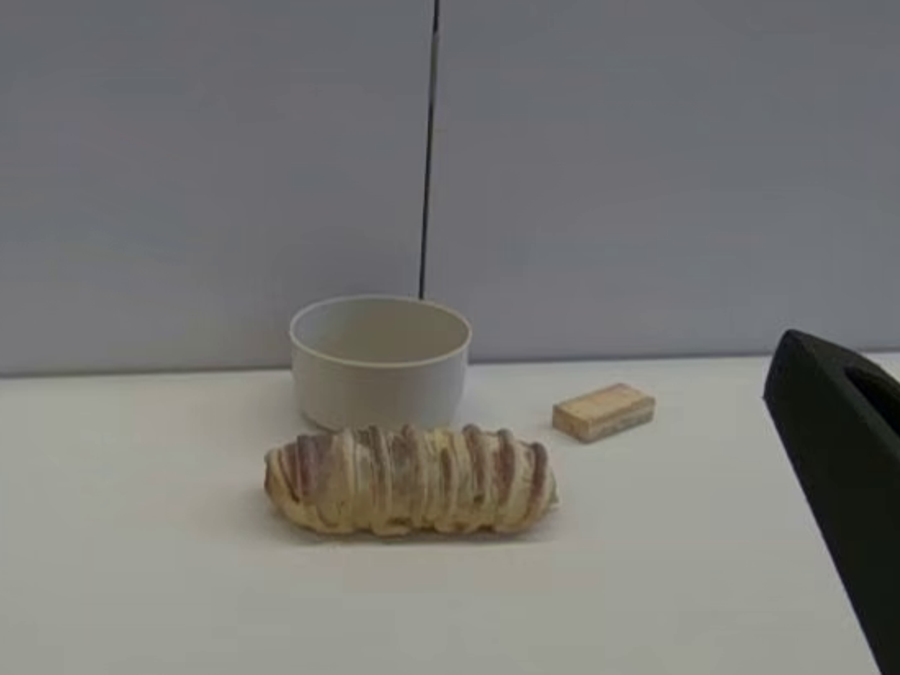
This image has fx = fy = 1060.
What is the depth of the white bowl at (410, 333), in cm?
62.5
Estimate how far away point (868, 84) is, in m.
0.676
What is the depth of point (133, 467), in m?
0.618
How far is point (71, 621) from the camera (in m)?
0.489
